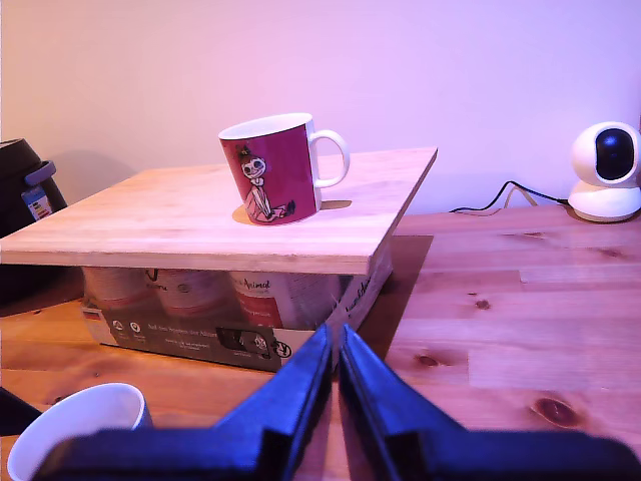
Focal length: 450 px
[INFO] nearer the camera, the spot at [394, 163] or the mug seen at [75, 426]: The mug seen at [75, 426].
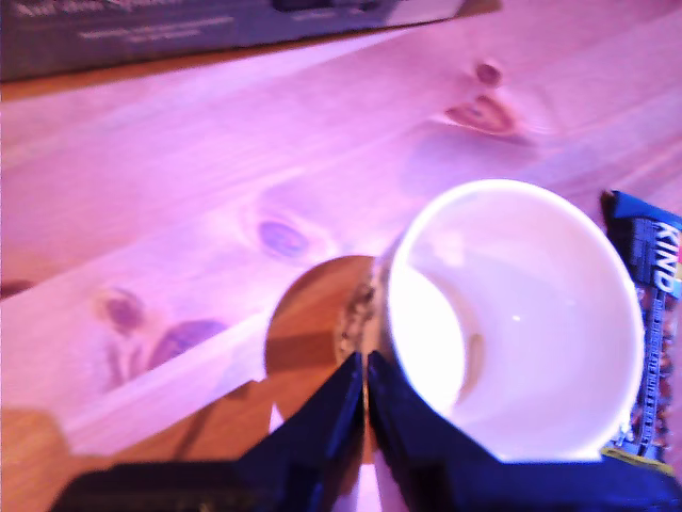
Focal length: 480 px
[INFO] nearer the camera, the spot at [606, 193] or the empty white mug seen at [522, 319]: The empty white mug seen at [522, 319].
